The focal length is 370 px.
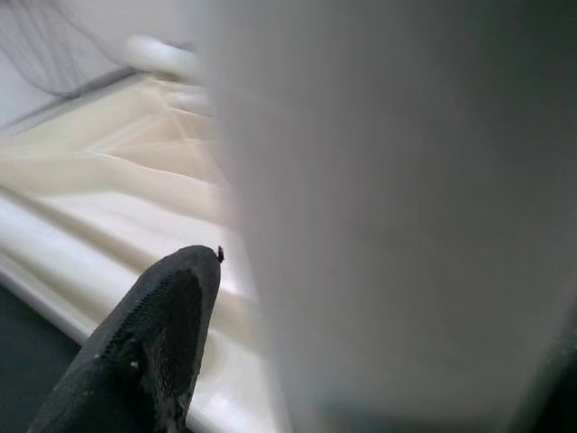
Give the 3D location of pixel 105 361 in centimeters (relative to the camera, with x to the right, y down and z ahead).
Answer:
(-3.0, 2.5, 5.8)

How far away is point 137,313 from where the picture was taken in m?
0.07

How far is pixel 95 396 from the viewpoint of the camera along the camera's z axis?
0.06 m

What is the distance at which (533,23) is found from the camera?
12.8 centimetres

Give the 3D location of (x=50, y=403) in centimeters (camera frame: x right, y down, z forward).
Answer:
(-3.7, 3.0, 5.6)

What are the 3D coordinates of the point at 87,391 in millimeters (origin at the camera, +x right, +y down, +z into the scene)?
(-31, 28, 56)

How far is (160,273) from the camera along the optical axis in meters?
0.08

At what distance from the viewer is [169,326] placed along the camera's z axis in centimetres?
6.8

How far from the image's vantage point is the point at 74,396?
5.5 cm

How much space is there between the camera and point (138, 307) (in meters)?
0.07

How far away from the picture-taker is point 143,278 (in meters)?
0.09

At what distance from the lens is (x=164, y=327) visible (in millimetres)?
66
